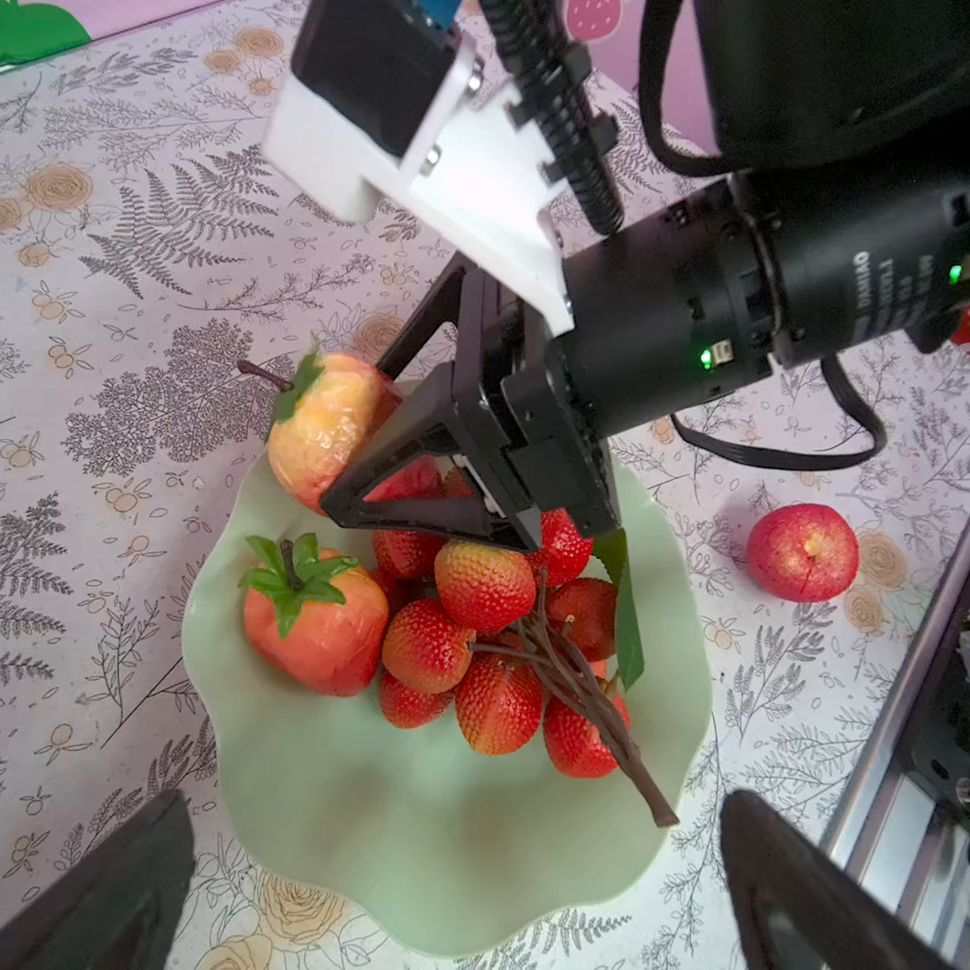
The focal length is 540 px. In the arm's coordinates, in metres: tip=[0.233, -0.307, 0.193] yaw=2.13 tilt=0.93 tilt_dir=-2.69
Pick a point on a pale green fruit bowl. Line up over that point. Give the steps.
Pale green fruit bowl: at (464, 843)
Spot straight below the gripper: (404, 802)
Error right in the picture ~ 0.025 m
Error up in the picture ~ -0.015 m
Picture right, in the arm's axes = (cos(yaw), sin(yaw)) = (cos(2.13), sin(2.13)) = (-0.531, 0.848)
Picture up, in the arm's axes = (-sin(yaw), cos(yaw)) = (-0.848, -0.531)
Move = error right * picture right + error up * picture up = 0.025 * (-0.531, 0.848) + (-0.015) * (-0.848, -0.531) = (-0.001, 0.029) m
Target = tip + move = (0.233, -0.307) + (-0.001, 0.029) = (0.232, -0.278) m
Length of the move = sqrt((-0.001)**2 + 0.029**2) = 0.029 m
Lined up before moving (within 0.02 m)? 0.029 >= 0.02, so no
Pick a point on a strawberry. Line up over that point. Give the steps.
Strawberry: at (502, 689)
Spot straight below the gripper: (404, 802)
Error right in the picture ~ 0.034 m
Error up in the picture ~ 0.038 m
Picture right, in the arm's axes = (cos(yaw), sin(yaw)) = (cos(2.13), sin(2.13)) = (-0.531, 0.848)
Picture up, in the arm's axes = (-sin(yaw), cos(yaw)) = (-0.848, -0.531)
Move = error right * picture right + error up * picture up = 0.034 * (-0.531, 0.848) + 0.038 * (-0.848, -0.531) = (-0.050, 0.009) m
Target = tip + move = (0.233, -0.307) + (-0.050, 0.009) = (0.183, -0.298) m
Length of the move = sqrt((-0.050)**2 + 0.009**2) = 0.051 m
Lined up before moving (within 0.02 m)? 0.051 >= 0.02, so no
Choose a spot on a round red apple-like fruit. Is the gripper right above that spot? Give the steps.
Round red apple-like fruit: at (803, 550)
Spot straight below the gripper: (404, 802)
Error right in the picture ~ 0.212 m
Error up in the picture ~ 0.112 m
Picture right, in the arm's axes = (cos(yaw), sin(yaw)) = (cos(2.13), sin(2.13)) = (-0.531, 0.848)
Picture up, in the arm's axes = (-sin(yaw), cos(yaw)) = (-0.848, -0.531)
Move = error right * picture right + error up * picture up = 0.212 * (-0.531, 0.848) + 0.112 * (-0.848, -0.531) = (-0.208, 0.120) m
Target = tip + move = (0.233, -0.307) + (-0.208, 0.120) = (0.025, -0.187) m
Length of the move = sqrt((-0.208)**2 + 0.120**2) = 0.240 m
Lined up (within 0.02 m)? 0.240 >= 0.02, so no
